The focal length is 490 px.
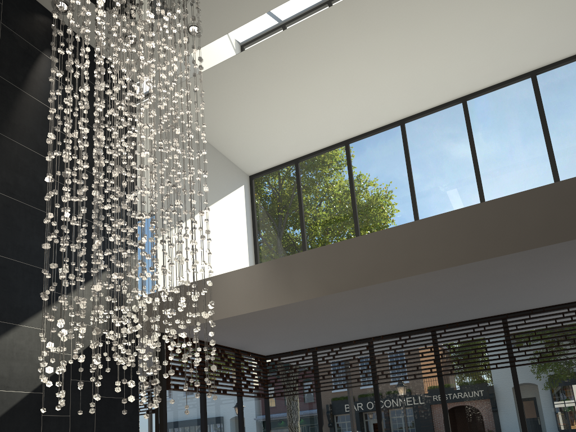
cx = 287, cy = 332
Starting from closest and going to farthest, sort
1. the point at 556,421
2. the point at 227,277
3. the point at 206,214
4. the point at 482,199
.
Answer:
the point at 227,277 < the point at 556,421 < the point at 482,199 < the point at 206,214

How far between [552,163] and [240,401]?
16.5 ft

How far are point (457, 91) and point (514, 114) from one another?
82 cm

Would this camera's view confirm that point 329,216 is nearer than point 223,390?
No

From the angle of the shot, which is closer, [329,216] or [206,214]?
[206,214]

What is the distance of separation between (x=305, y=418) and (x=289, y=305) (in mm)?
2693

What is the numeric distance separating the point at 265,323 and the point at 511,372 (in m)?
3.03

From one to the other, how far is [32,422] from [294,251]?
468cm

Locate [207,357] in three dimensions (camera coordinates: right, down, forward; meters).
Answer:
(-0.58, 0.18, 3.49)

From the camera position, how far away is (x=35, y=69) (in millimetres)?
4672

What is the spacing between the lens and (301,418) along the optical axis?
7.09m

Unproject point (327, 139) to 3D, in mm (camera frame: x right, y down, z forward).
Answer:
(598, -2957, 7418)

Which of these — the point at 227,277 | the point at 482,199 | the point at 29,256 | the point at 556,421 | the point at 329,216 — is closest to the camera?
the point at 29,256

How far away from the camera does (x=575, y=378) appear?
219 inches

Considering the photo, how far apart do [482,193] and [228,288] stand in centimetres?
366

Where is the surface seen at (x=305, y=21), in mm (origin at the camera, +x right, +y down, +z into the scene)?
(194, -3409, 5318)

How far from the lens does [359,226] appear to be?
7.15m

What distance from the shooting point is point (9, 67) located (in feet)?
14.5

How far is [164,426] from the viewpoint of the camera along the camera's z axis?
17.4 ft

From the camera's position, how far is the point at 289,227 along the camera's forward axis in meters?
7.73

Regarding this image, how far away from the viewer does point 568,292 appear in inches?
205

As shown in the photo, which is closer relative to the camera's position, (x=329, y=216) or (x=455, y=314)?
(x=455, y=314)

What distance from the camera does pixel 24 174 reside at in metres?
4.36
